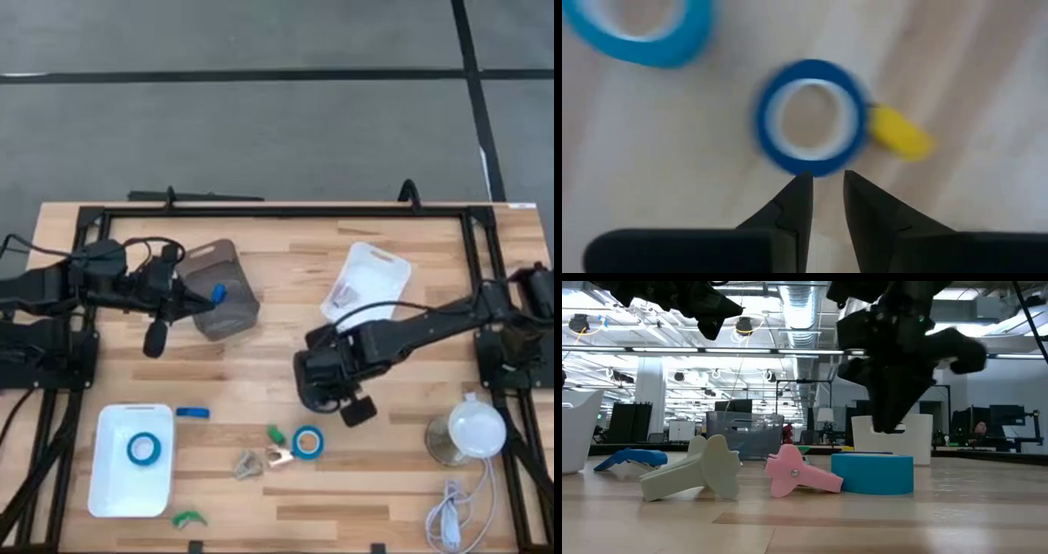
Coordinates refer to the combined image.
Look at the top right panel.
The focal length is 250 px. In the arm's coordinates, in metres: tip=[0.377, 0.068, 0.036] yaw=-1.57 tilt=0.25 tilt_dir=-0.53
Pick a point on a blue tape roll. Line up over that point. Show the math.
Blue tape roll: pixel (810, 118)
Spot straight below the gripper: (818, 165)
Error right in the picture ~ 0.000 m
Error up in the picture ~ 0.024 m
Picture right, in the arm's axes = (cos(yaw), sin(yaw)) = (cos(-1.57), sin(-1.57)) = (0.001, -1.000)
Picture up, in the arm's axes = (-sin(yaw), cos(yaw)) = (1.000, 0.001)
Move = error right * picture right + error up * picture up = 0.000 * (0.001, -1.000) + 0.024 * (1.000, 0.001) = (0.024, 0.000) m
Target = tip + move = (0.377, 0.068) + (0.024, 0.000) = (0.401, 0.068) m
Distance to move = sqrt(0.024**2 + 0.000**2) = 0.024 m
Lined up to begin with (within 0.02 m)? 0.024 >= 0.02, so no
